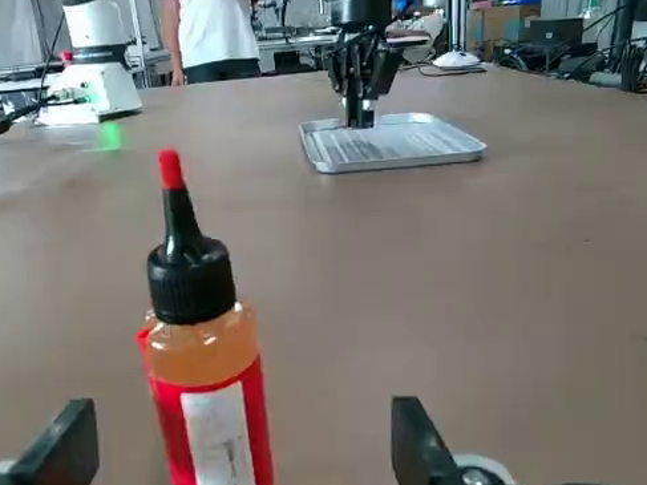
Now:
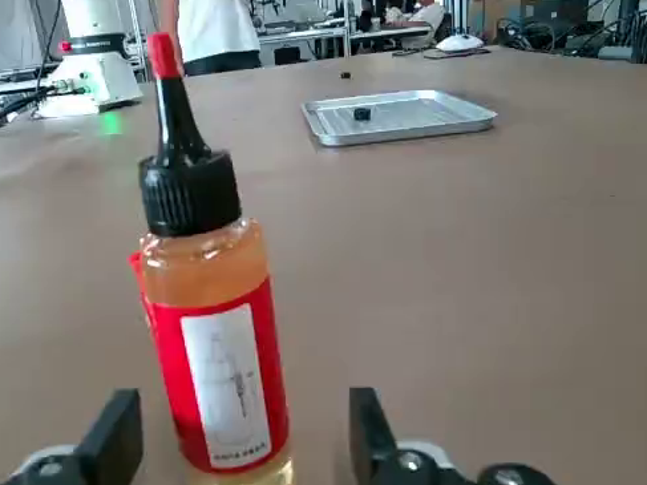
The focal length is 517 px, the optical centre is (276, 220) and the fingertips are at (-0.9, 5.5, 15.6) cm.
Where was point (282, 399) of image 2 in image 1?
[268, 455]
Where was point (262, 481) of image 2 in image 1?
out of view
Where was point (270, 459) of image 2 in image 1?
out of view
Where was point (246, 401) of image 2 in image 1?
[236, 465]
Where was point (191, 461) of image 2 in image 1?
out of view
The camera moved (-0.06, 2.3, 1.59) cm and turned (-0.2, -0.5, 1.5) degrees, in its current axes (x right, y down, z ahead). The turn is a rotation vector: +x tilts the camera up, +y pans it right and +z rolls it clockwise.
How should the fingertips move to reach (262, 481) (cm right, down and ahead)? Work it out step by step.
In image 1: out of view, so can't triangulate
Estimated depth ≈ 13.8 cm
Right of the camera = (x - centre x) * depth / focal length = (262 - 276) * 13.8 / 517 = -0.4 cm
Down from the camera = (y - centre y) * depth / focal length = (481 - 220) * 13.8 / 517 = 7.0 cm
Offset = (right, down, depth) - fingertips = (-0.4, 7.0, 13.8) - (-0.9, 5.5, 15.6) = (0.5, 1.5, -1.8) cm
Would the fingertips close on that exact spot? maybe
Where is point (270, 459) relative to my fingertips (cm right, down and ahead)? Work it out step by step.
In image 1: out of view, so can't triangulate
Estimated depth ≈ 13.7 cm
Right of the camera = (x - centre x) * depth / focal length = (270 - 276) * 13.7 / 517 = -0.2 cm
Down from the camera = (y - centre y) * depth / focal length = (459 - 220) * 13.7 / 517 = 6.3 cm
Offset = (right, down, depth) - fingertips = (-0.2, 6.3, 13.7) - (-0.9, 5.5, 15.6) = (0.7, 0.8, -1.9) cm
Would the fingertips close on that exact spot? yes
